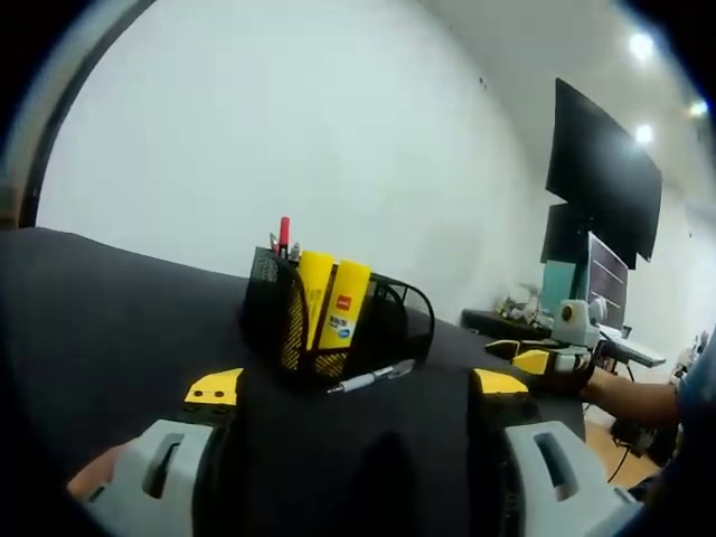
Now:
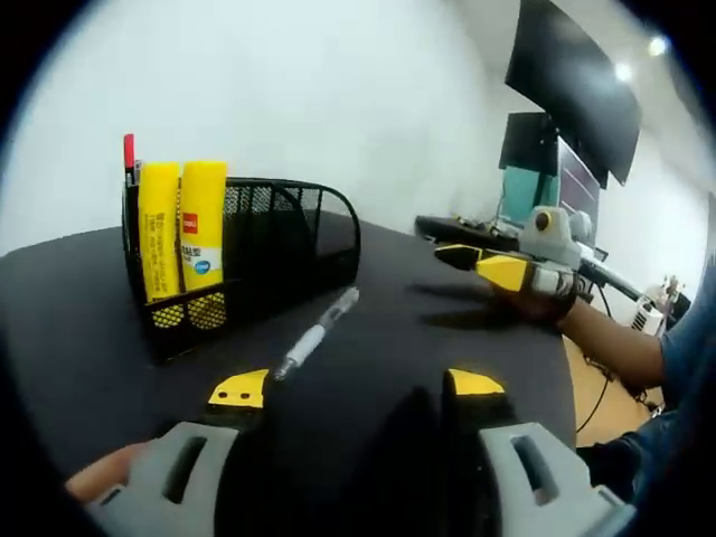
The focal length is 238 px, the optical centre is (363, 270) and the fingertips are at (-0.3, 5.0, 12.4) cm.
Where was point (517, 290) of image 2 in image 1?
[542, 373]
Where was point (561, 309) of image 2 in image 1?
[581, 381]
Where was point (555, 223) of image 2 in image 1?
[577, 313]
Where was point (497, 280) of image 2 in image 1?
[525, 368]
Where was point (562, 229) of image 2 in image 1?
[582, 318]
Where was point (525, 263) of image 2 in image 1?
[547, 353]
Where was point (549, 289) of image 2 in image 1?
[568, 368]
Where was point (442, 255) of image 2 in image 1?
[490, 350]
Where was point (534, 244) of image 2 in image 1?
[560, 332]
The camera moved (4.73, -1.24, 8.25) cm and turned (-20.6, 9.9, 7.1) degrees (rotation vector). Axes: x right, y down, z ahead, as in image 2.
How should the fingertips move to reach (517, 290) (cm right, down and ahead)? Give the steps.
Match in image 1: (542, 373)
Lens distortion: too large to triangulate
Depth by eye ≈ 16.5 cm
Right of the camera ≈ 12.7 cm
Down from the camera ≈ 1.6 cm
Offset = (right, down, depth) − fingertips = (12.7, 1.6, 16.5) − (-0.3, 5.0, 12.4) = (13.0, -3.4, 4.1) cm
If I closed now, would that point be between the fingertips? no
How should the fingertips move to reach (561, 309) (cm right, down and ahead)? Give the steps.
Match in image 1: (581, 381)
Lens distortion: too large to triangulate
Depth by eye ≈ 20.9 cm
Right of the camera ≈ 23.8 cm
Down from the camera ≈ 4.7 cm
Offset = (right, down, depth) − fingertips = (23.8, 4.7, 20.9) − (-0.3, 5.0, 12.4) = (24.1, -0.3, 8.5) cm
If I closed now, would that point be between the fingertips? no
